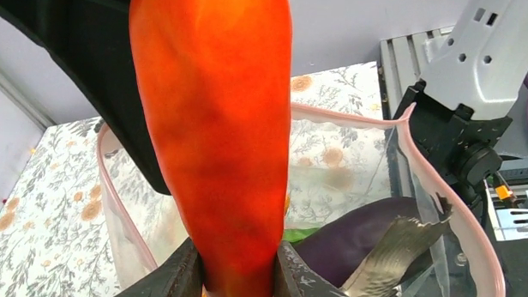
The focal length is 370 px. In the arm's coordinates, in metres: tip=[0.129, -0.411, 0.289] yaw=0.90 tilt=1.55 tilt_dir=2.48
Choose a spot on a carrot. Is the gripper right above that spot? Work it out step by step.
Carrot: at (210, 35)
Going straight down, the gripper lands at: (238, 246)
Gap right in the picture ~ 0.025 m (as if seen from straight overhead; perspective puts the point's pixel left of the landing spot)
Gap up in the picture ~ -0.003 m
Picture right, in the arm's axes = (cos(yaw), sin(yaw)) = (cos(0.90), sin(0.90)) = (0.622, 0.783)
Picture up, in the arm's axes = (-sin(yaw), cos(yaw)) = (-0.783, 0.622)
Move = gap right * picture right + gap up * picture up = 0.025 * (0.622, 0.783) + (-0.003) * (-0.783, 0.622) = (0.018, 0.018) m
Goal = tip + move = (0.129, -0.411) + (0.018, 0.018) = (0.147, -0.393) m
Distance to move = sqrt(0.018**2 + 0.018**2) = 0.025 m
Lined up (within 0.02 m)? 0.025 >= 0.02, so no
